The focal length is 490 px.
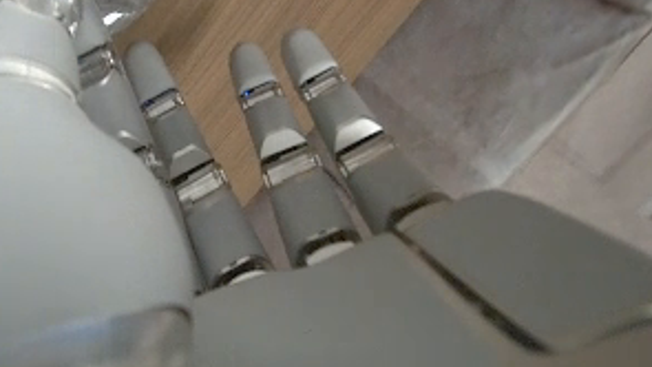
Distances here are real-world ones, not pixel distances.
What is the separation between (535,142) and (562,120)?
18 mm

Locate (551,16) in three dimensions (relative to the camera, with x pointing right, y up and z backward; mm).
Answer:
(129, 94, -344)

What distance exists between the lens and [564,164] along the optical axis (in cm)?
34.3

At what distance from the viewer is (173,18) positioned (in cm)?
21.0

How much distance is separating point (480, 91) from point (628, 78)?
0.072m

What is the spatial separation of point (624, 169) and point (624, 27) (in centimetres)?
7.2

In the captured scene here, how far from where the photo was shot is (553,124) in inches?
13.56

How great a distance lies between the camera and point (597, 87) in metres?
0.335

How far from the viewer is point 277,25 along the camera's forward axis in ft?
0.891

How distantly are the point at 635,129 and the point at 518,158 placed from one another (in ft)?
0.183

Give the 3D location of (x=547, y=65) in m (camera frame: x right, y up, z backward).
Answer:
(0.126, 0.067, -0.345)

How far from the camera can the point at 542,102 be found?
0.346m

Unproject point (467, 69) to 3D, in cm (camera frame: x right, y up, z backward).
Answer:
(8.8, 7.1, -36.5)

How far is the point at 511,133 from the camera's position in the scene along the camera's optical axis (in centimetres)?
35.3

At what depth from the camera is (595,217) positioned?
0.337 meters

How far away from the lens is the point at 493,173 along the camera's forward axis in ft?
1.170
